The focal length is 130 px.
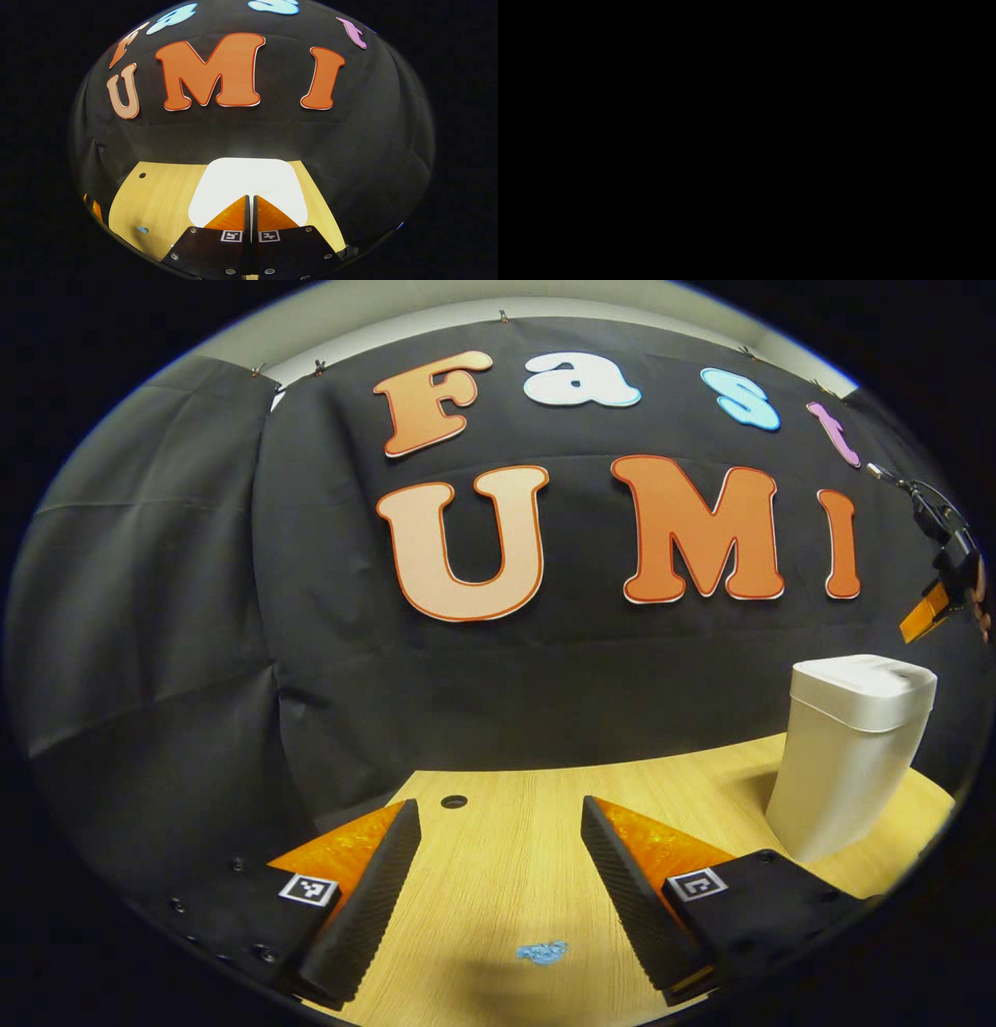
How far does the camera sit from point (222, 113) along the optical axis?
0.460m

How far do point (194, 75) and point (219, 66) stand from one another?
0.295 feet

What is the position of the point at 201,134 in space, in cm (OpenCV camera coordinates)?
(-22.0, -4.6, 53.0)

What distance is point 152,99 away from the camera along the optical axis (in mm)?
372

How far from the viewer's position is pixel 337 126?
0.542 m

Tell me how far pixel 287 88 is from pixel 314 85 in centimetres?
11.0

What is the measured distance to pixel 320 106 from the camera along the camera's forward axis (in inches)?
18.00

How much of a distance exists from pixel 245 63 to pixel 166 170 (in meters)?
0.673

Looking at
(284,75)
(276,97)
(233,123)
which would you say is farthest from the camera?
(233,123)

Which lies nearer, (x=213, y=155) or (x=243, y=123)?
(x=243, y=123)

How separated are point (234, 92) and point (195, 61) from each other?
0.190m

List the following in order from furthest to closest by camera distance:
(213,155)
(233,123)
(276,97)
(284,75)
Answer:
(213,155), (233,123), (276,97), (284,75)

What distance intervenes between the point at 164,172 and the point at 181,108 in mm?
401

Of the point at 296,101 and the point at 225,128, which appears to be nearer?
the point at 296,101

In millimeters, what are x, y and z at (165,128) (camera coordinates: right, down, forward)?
(-398, -75, 490)

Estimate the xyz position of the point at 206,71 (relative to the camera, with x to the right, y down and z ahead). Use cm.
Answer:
(-14.2, -26.4, 32.3)

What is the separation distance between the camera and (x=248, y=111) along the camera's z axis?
465 millimetres

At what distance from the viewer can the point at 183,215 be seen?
0.352 meters

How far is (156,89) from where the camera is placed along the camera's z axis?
0.342 metres

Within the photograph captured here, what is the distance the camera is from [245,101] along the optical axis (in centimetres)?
42.7

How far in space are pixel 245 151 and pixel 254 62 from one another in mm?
460

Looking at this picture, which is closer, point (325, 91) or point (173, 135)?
point (325, 91)

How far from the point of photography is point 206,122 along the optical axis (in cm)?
48.8
